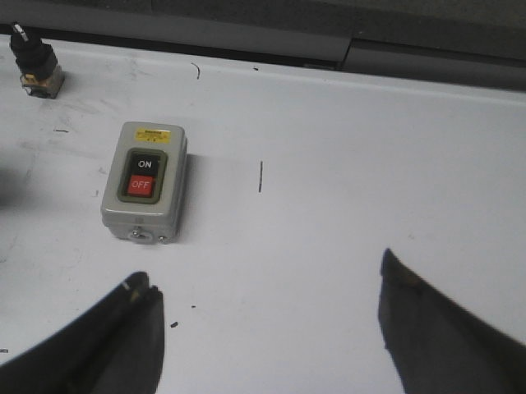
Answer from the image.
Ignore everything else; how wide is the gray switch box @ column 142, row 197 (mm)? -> 60 mm
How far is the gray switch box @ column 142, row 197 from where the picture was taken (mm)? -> 323 mm
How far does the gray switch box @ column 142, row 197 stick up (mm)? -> 54 mm
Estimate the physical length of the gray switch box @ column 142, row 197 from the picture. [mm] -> 105 mm
